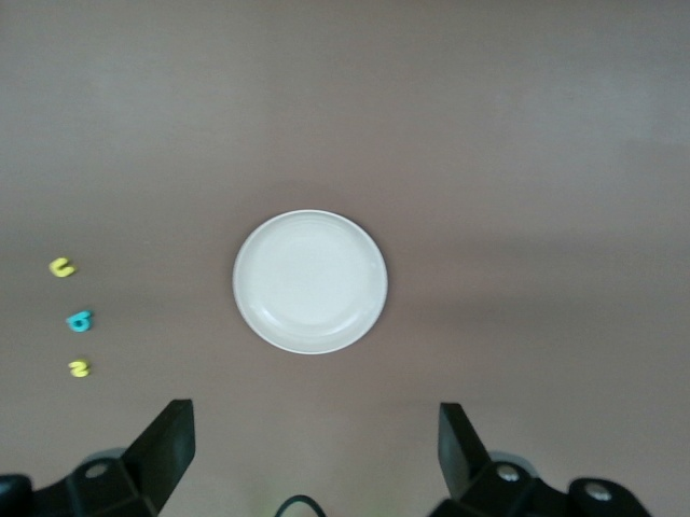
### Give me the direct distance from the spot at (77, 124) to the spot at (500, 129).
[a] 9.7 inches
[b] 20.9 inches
b

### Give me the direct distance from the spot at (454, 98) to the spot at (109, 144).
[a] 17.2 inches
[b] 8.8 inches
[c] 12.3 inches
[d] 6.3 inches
a

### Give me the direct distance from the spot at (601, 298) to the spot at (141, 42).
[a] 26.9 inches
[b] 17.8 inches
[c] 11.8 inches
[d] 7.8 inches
a

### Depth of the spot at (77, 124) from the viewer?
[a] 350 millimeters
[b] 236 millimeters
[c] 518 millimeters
c

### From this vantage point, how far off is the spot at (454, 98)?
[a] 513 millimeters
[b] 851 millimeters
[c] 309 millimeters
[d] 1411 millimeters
a

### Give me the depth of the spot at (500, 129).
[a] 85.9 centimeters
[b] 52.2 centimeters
b

